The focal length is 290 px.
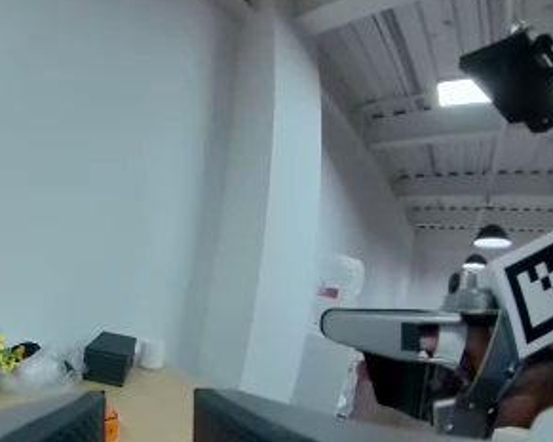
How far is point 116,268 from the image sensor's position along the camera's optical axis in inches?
34.42

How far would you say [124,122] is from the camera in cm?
93.1

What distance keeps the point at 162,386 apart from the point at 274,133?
1154 millimetres

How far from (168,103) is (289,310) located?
109.1 cm

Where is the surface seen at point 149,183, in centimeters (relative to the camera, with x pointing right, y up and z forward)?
(-46.8, 15.6, 101.9)

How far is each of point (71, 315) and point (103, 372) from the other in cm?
24.8

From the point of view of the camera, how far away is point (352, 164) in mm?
3221

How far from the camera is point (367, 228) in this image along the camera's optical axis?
3.523 meters

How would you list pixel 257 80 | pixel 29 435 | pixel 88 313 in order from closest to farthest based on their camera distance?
1. pixel 29 435
2. pixel 88 313
3. pixel 257 80

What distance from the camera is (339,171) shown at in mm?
2868

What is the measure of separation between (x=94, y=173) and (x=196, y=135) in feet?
1.805

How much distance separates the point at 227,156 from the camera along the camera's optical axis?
4.733 feet

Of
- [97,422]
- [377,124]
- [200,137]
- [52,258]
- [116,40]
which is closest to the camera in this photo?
[97,422]

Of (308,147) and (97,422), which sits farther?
(308,147)

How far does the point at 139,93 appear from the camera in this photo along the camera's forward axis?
995 mm

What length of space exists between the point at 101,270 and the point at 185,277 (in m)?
0.399

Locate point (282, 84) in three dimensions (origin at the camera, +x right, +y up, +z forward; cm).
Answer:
(6.1, 69.5, 148.8)

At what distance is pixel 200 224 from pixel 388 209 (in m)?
3.729

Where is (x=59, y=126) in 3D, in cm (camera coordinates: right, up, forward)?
(-64.7, 33.4, 71.5)

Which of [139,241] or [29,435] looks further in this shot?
[139,241]

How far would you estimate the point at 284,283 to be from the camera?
1.358 m

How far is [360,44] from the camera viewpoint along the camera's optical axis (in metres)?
2.493
